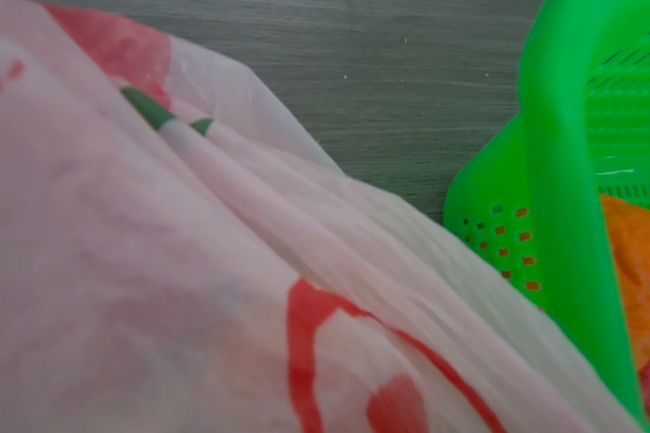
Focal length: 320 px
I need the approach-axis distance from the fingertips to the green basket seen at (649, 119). 112 mm
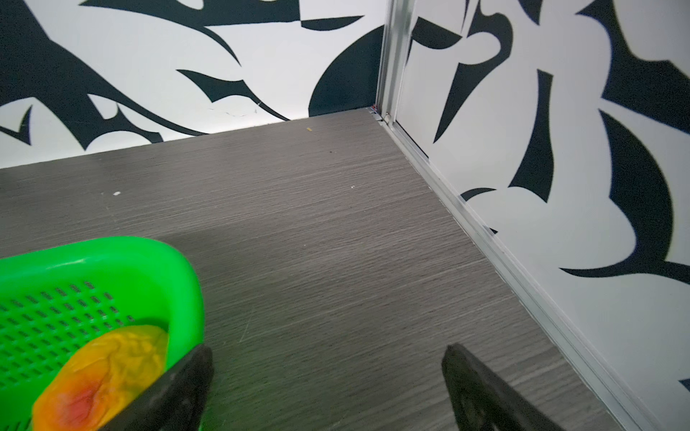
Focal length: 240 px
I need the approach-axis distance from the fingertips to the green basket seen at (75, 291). 50 mm
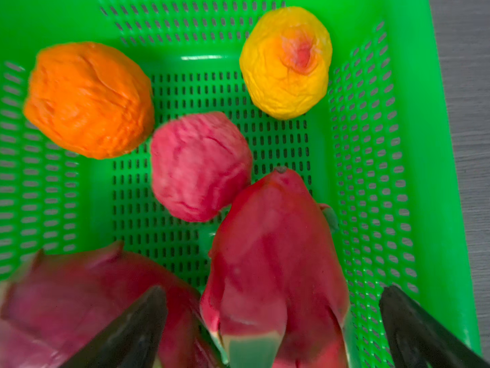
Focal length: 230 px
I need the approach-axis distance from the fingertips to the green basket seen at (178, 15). 135 mm
